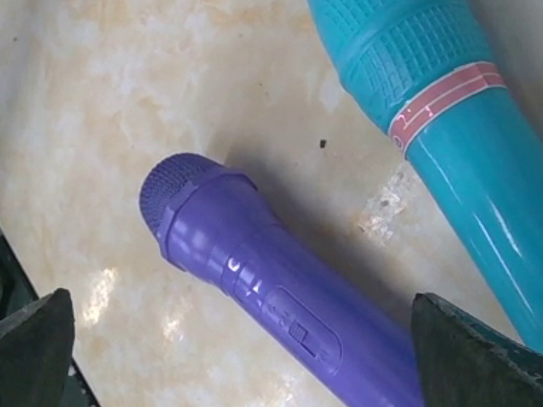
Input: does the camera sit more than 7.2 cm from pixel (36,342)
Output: Yep
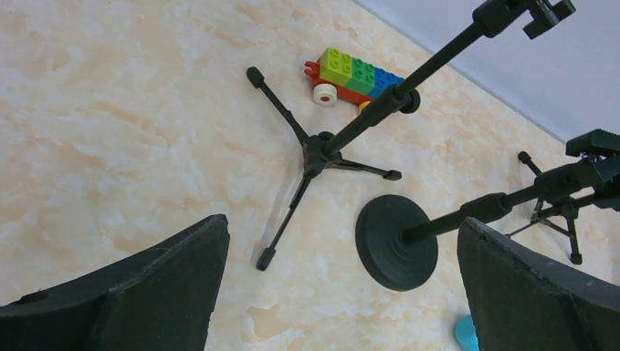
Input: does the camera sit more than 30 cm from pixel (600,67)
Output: Yep
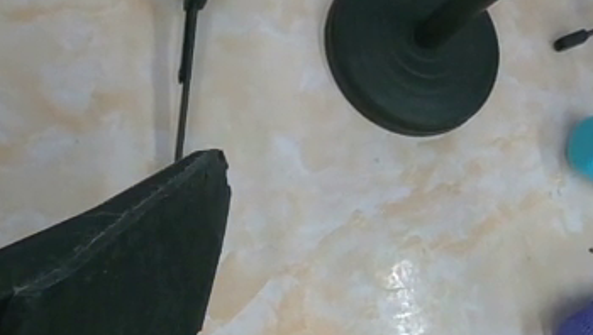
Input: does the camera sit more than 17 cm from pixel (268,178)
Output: Yep
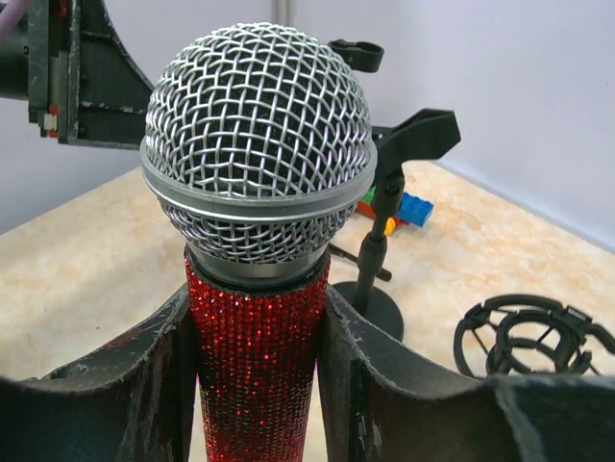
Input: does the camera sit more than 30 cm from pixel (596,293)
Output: Yep
